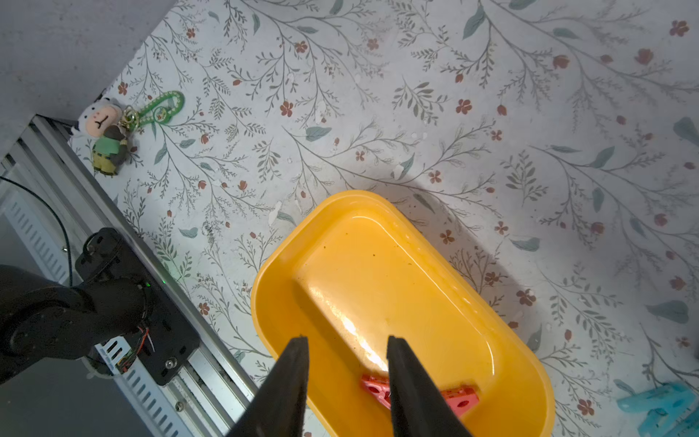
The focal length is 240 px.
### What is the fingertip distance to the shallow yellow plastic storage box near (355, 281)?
The shallow yellow plastic storage box near (355, 281) is 18.2 centimeters away.

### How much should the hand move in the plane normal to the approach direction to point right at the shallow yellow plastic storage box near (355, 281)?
To center the shallow yellow plastic storage box near (355, 281) on the tool axis, the gripper moves 0.8 centimeters right and 9.8 centimeters down.

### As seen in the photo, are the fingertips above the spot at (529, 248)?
No.

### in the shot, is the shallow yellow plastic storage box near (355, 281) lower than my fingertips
No.

